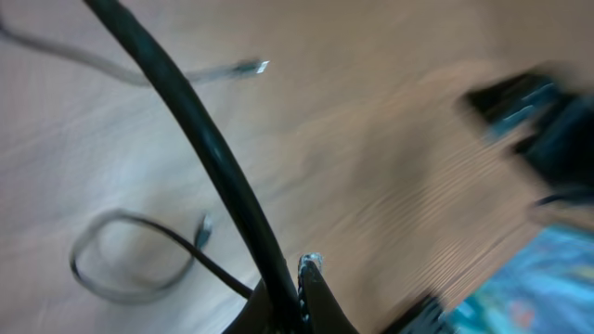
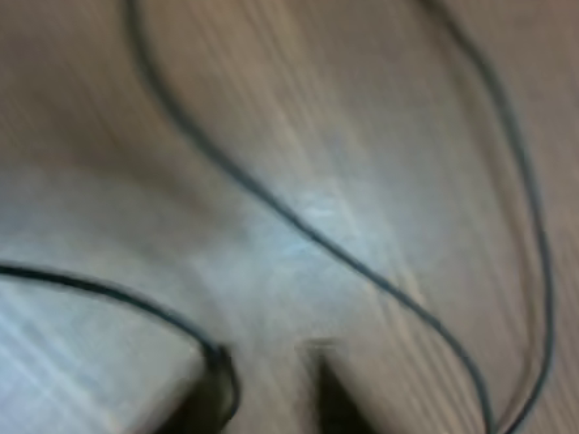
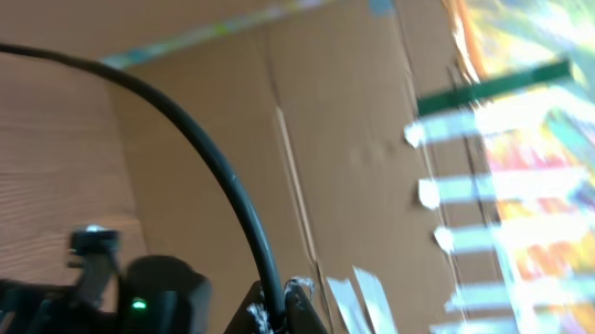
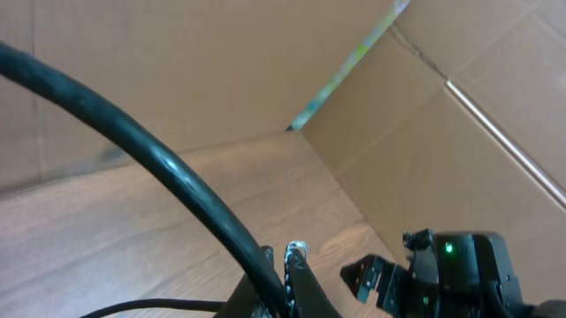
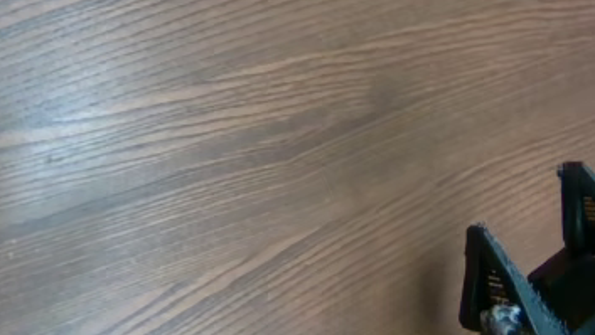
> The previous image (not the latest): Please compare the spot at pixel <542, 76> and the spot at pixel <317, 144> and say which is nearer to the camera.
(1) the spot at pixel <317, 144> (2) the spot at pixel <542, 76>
(2) the spot at pixel <542, 76>
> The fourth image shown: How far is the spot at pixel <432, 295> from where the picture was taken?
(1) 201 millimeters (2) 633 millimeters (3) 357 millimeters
(3) 357 millimeters
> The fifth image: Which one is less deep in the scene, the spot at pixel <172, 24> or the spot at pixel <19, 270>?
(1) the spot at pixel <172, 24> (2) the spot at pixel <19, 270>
(2) the spot at pixel <19, 270>
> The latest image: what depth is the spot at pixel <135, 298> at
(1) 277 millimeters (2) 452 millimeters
(2) 452 millimeters
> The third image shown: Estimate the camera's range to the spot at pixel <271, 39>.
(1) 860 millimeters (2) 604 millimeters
(1) 860 millimeters
